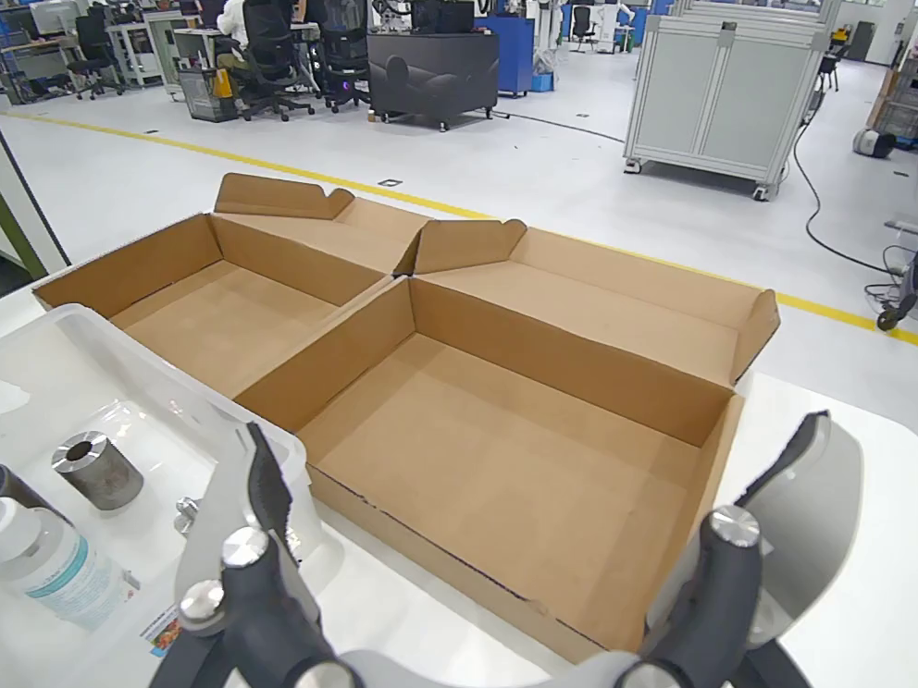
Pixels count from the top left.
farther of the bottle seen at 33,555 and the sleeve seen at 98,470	The sleeve
